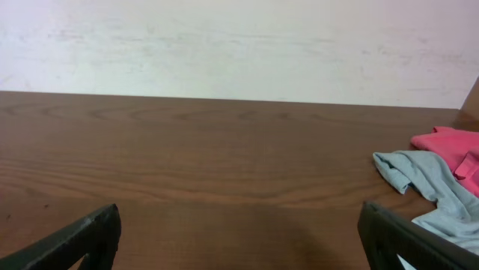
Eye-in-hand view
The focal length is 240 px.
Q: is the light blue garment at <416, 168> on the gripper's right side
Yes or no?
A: Yes.
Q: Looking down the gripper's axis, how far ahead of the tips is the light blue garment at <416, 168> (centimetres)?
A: 22.9
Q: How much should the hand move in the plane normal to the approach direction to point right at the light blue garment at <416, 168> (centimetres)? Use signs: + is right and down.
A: [26.1, 12.1]
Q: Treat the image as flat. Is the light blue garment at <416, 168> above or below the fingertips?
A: Above.
